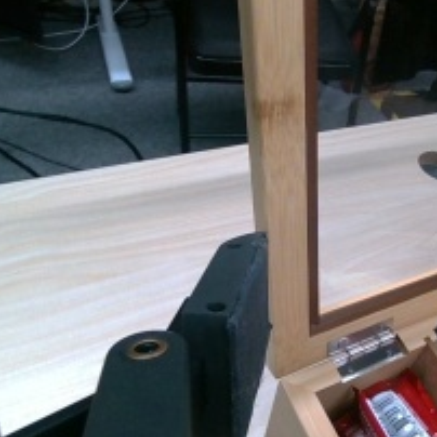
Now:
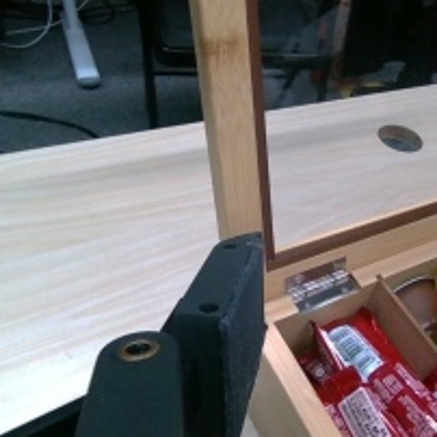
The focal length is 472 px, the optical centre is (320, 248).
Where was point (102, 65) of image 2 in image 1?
[136, 69]
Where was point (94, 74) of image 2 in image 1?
[127, 78]
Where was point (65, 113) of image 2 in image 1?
[98, 116]
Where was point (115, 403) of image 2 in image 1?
on the gripper
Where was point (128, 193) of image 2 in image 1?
[161, 223]
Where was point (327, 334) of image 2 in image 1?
[371, 401]
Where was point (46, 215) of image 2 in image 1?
[77, 245]
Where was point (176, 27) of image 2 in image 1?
[210, 35]
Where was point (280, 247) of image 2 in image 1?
[326, 307]
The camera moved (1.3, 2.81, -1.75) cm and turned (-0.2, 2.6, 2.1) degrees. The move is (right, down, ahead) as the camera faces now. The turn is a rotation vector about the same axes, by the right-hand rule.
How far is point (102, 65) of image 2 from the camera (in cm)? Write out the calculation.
Same point in image 1: (136, 69)
Lens distortion: small
With the camera's turn undone = (136, 69) rotated by (0.2, -2.6, -2.1) degrees = (104, 71)
Shift in y = 71 - 65 = 6 px, too small to triangulate
Depth by eye ~ 160.6 cm
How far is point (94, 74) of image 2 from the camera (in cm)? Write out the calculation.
Same point in image 1: (127, 78)
Lens distortion: small
With the camera's turn undone = (127, 78) rotated by (0.2, -2.6, -2.1) degrees = (95, 80)
Shift in y = 80 - 74 = 6 px, too small to triangulate
Depth by eye ~ 149.7 cm
